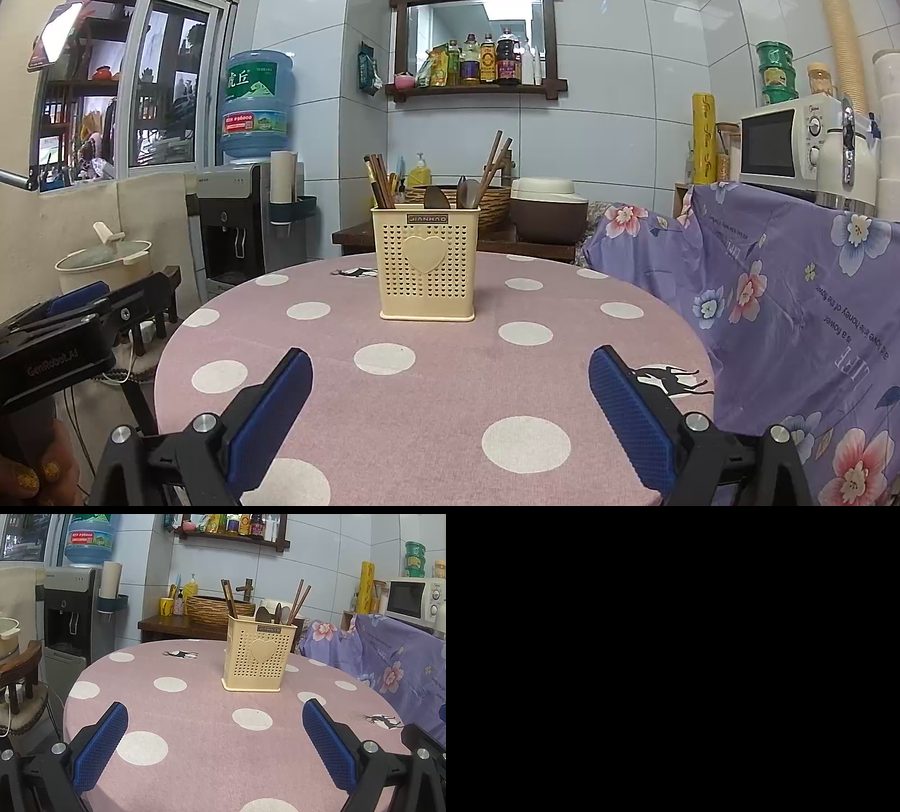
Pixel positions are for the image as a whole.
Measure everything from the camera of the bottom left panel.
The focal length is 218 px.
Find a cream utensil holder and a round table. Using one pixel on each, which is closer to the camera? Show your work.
Cream utensil holder: pixel (259, 655), depth ≈ 44.8 cm
Round table: pixel (200, 756), depth ≈ 25.9 cm
Compare the depths: 25.9 < 44.8
Answer: round table
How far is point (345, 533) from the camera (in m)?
1.27
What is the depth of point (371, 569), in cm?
110.9
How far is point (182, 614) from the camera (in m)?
1.36
